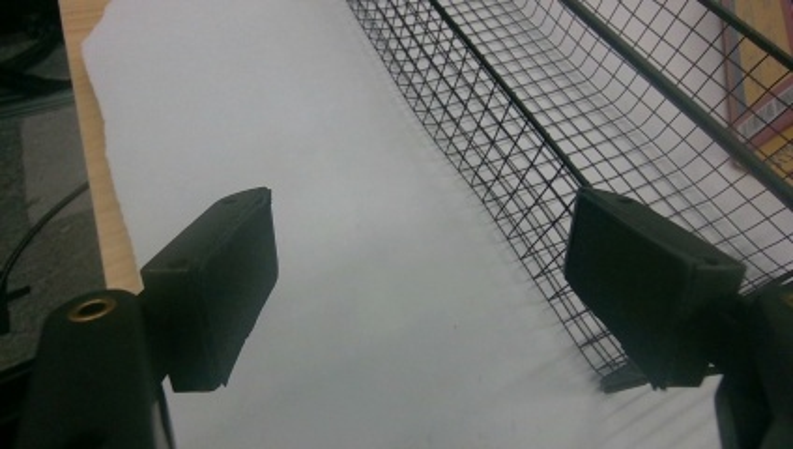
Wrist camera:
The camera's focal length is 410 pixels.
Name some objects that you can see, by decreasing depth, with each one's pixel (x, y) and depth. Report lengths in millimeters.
1. black wire mesh basket: [470, 116]; 274 mm
2. white paper sheet: [399, 313]; 206 mm

